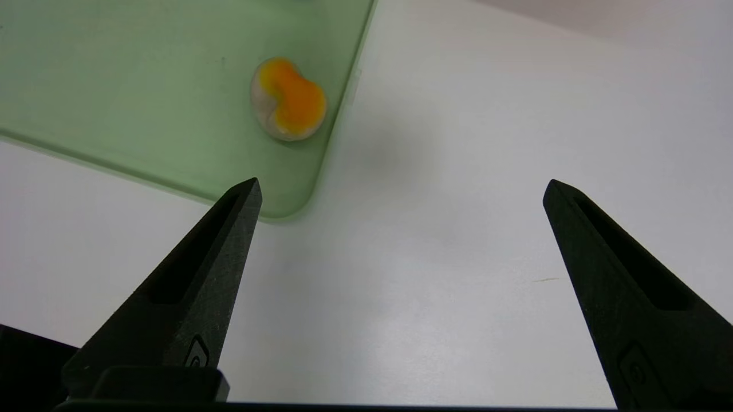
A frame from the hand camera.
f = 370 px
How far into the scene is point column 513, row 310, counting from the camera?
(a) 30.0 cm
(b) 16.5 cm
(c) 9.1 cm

a

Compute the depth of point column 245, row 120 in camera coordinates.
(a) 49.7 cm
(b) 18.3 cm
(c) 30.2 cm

c

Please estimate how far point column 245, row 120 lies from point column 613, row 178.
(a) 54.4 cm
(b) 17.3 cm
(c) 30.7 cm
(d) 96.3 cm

c

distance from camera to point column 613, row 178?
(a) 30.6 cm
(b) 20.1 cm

a

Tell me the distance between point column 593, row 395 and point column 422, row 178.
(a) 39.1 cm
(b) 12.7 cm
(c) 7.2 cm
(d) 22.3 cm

d

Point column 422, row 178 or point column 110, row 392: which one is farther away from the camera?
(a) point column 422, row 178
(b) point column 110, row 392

a

